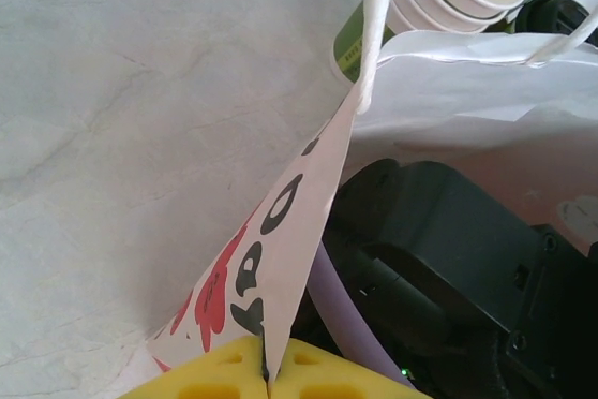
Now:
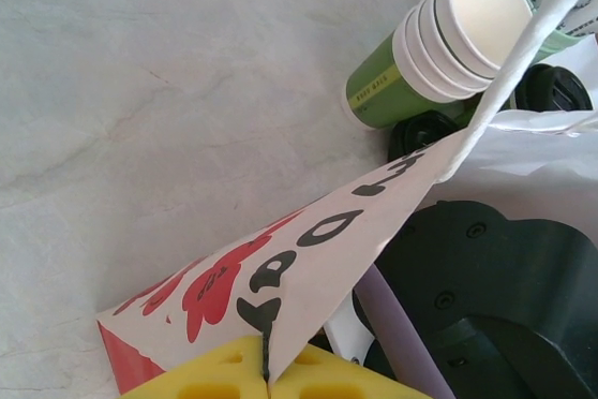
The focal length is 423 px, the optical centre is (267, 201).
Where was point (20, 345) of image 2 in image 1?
[24, 351]
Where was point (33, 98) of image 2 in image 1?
[5, 98]
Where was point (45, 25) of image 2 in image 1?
[7, 19]
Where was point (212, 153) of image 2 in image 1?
[199, 134]
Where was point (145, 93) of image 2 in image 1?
[121, 80]
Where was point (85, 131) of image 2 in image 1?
[63, 126]
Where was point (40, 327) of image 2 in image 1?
[41, 331]
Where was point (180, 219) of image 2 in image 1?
[173, 206]
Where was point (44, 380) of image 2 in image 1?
[52, 383]
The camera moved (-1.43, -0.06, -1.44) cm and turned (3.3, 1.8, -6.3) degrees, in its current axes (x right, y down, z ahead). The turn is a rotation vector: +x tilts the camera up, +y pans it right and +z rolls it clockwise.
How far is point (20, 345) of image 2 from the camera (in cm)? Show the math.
Match in image 1: (24, 351)
Lens distortion: small
With the camera's turn undone = (24, 351) rotated by (-3.3, -1.8, 6.3) degrees = (-16, 353)
Parallax in x = -16 − 20 = -36 px
Pixels from centre = -16 − 267 = -283 px
Depth = (focal length × move right − pixels from centre × move ahead) / parallax = (423 × (-1.43) − (-283) × (-1.44)) / (-36) = (-604.89 − 407.52) / (-36) = -1012.41 / (-36) = 28.1 cm
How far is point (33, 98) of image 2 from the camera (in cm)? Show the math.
Match in image 1: (5, 98)
Lens distortion: small
With the camera's turn undone = (5, 98) rotated by (-3.3, -1.8, 6.3) degrees = (2, 93)
Parallax in x = 2 − 33 = -31 px
Pixels from centre = 2 − 267 = -265 px
Depth = (focal length × move right − pixels from centre × move ahead) / parallax = (423 × (-1.43) − (-265) × (-1.44)) / (-31) = (-604.89 − 381.6) / (-31) = -986.49 / (-31) = 31.8 cm
